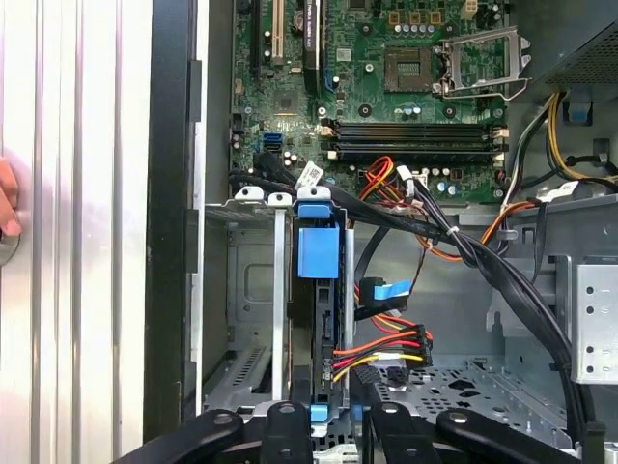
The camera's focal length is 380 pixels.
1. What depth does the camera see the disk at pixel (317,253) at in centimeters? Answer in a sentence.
The depth is 20.1cm.
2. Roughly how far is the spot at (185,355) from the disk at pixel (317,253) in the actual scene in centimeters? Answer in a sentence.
The distance is about 8.3cm.
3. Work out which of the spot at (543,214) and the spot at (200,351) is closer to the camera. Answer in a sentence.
The spot at (200,351) sits closer.
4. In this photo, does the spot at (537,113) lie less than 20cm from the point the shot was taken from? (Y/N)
N.
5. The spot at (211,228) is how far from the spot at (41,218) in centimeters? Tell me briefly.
Around 19.9cm, point to point.
